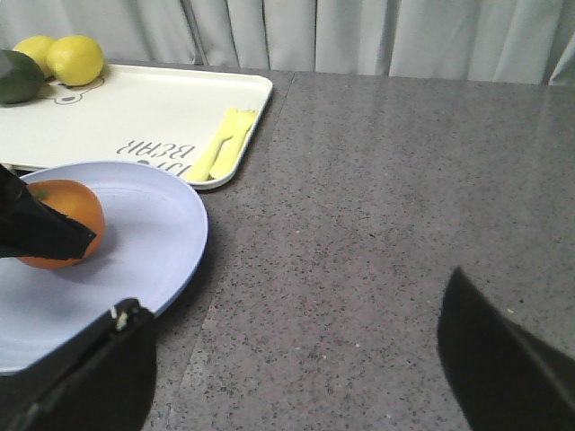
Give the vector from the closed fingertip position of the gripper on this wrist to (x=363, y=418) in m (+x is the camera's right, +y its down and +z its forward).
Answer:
(0.045, 0.100, 0.158)

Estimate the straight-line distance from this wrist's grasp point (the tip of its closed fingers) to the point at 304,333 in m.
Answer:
0.215

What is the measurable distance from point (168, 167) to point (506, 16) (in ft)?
1.610

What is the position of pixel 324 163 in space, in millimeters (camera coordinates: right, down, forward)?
(45, -46, 492)

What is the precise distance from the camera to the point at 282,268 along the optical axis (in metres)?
0.370

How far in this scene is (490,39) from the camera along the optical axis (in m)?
0.626

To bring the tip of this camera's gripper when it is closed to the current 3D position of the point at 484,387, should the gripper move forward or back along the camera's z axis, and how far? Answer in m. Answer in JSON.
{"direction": "back", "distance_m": 0.024}

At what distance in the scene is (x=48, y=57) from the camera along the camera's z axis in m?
0.604

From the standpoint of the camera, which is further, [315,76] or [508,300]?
[315,76]

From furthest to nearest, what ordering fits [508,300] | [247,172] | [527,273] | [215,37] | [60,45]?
1. [215,37]
2. [60,45]
3. [247,172]
4. [527,273]
5. [508,300]

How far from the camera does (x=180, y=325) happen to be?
1.078ft

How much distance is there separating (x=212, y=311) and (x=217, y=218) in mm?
108

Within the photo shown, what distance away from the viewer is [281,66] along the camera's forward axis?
0.702 meters

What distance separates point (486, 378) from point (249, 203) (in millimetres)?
357

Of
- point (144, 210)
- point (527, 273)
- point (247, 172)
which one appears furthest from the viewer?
point (247, 172)

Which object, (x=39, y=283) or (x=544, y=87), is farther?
(x=544, y=87)

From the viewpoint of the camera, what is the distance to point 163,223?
1.331 ft

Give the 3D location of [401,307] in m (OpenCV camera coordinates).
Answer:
(0.089, 0.078, 0.339)

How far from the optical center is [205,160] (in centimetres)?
48.5

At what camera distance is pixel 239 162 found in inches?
18.55

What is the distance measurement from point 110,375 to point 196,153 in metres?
0.427

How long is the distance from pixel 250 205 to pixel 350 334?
170 mm

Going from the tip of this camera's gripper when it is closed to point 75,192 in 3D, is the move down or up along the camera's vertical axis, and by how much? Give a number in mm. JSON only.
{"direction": "up", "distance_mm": 42}

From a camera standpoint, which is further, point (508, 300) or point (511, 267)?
point (511, 267)

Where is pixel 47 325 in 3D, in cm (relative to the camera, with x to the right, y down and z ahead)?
(-17.4, 8.8, 32.7)

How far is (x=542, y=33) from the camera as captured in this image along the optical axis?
60.5 centimetres

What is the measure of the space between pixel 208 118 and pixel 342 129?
171 mm
